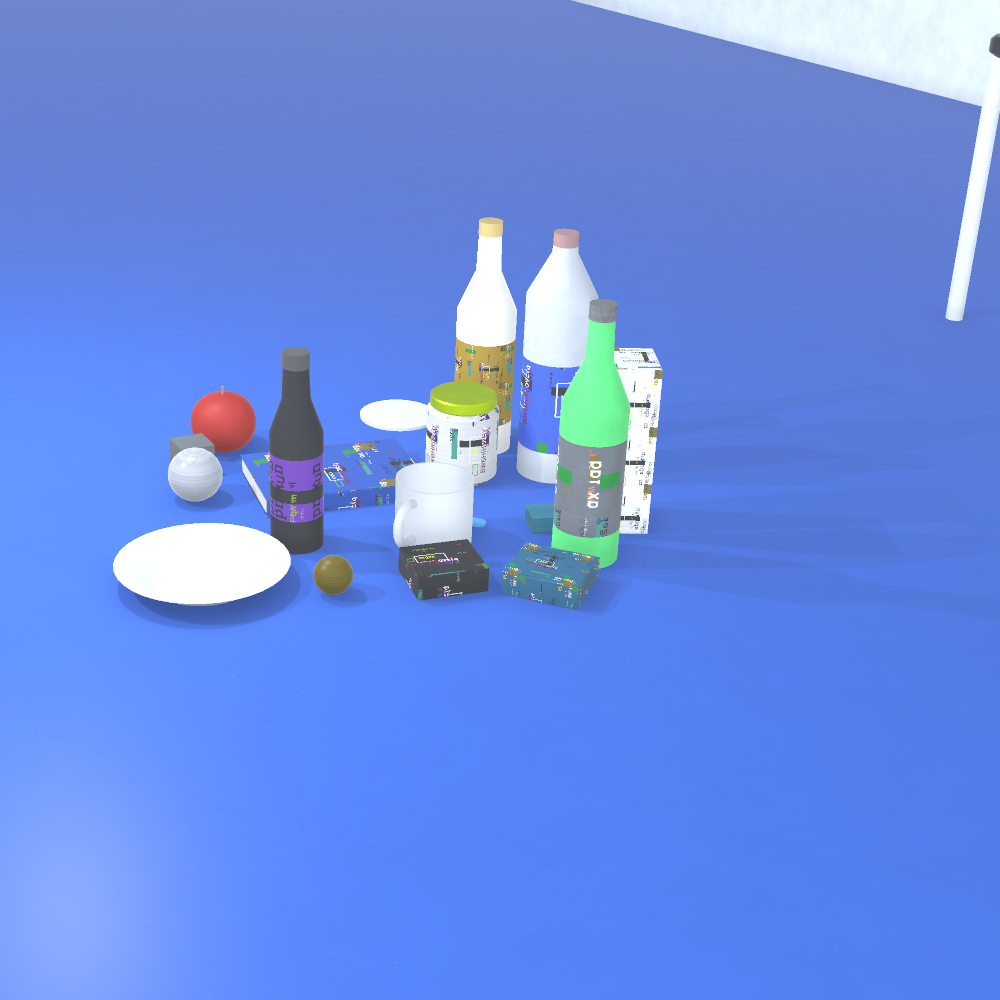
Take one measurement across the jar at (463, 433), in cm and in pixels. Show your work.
Physical span ≈ 8.7 cm
Endpoints: (426, 431), (497, 435)
Apparent span = √((497 − 426)² + (435 − 431)²) = 71 px
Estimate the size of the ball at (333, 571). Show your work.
Physical span ≈ 4.1 cm
Endpoints: (333, 555), (333, 594)
Apparent span = 594 − 555 = 39 px
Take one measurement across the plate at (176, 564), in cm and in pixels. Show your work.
Physical span ≈ 18.7 cm
Endpoints: (113, 564), (289, 564)
Apparent span = 289 − 113 = 176 px
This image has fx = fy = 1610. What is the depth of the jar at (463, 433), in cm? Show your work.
Depth = focal length × physical span ÷ apparent span = 1610 × 8.7 ÷ 71 = 197.3 cm
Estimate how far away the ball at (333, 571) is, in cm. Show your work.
Depth = focal length × physical span ÷ apparent span = 1610 × 4.1 ÷ 39 = 169.3 cm
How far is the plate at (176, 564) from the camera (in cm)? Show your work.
Depth = focal length × physical span ÷ apparent span = 1610 × 18.7 ÷ 176 = 171.1 cm
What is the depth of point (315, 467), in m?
1.779
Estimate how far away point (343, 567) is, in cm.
171.3
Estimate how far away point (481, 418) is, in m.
1.961
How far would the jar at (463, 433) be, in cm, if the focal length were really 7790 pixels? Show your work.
Depth = focal length × physical span ÷ apparent span = 7790 × 8.7 ÷ 71 = 954.5 cm
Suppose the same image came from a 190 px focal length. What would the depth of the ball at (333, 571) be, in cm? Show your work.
Depth = focal length × physical span ÷ apparent span = 190 × 4.1 ÷ 39 = 20.0 cm
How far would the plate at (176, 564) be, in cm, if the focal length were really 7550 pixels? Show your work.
Depth = focal length × physical span ÷ apparent span = 7550 × 18.7 ÷ 176 = 802.2 cm
